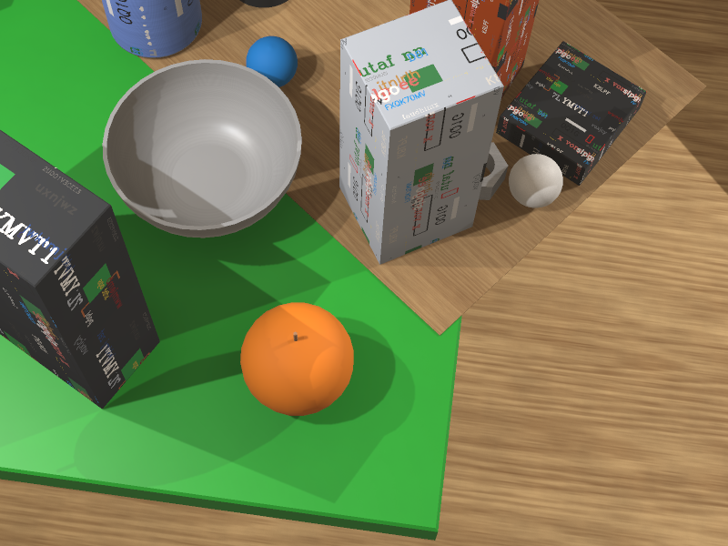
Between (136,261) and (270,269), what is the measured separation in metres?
0.098

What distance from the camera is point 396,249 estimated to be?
863 millimetres

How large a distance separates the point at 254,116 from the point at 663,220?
1013 millimetres

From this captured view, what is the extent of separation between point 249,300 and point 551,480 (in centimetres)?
84.7

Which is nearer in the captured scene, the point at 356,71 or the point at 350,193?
the point at 356,71

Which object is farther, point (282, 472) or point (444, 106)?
point (282, 472)

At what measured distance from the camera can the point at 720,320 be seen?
1.700 meters

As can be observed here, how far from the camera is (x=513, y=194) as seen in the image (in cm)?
88.1

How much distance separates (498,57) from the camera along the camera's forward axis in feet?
2.772

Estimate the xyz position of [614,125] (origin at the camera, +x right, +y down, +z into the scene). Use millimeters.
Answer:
(189, -111, 900)

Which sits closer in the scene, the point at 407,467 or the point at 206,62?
the point at 407,467

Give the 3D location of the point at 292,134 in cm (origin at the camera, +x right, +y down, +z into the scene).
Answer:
(-5.2, -10.1, 87.3)

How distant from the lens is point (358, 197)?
856 mm

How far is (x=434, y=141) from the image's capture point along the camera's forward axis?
0.744 meters

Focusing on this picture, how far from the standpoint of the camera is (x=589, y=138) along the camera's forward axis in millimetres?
894

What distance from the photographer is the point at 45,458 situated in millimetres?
809

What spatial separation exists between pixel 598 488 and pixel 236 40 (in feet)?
2.938
